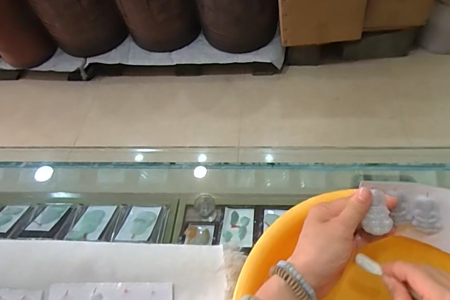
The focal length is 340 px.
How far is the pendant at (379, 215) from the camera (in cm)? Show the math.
Edge pixels: (377, 189), (377, 236)
Real span ≈ 5.1 cm
Span in pixels = 236 − 189 = 47 px
Depth = focal length × real span / span in pixels = 340 × 5.1 / 47 = 36.9 cm
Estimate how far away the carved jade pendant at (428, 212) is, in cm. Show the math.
Edge pixels: (426, 196), (426, 234)
Real span ≈ 4.3 cm
Span in pixels = 234 − 196 = 38 px
Depth = focal length × real span / span in pixels = 340 × 4.3 / 38 = 38.5 cm
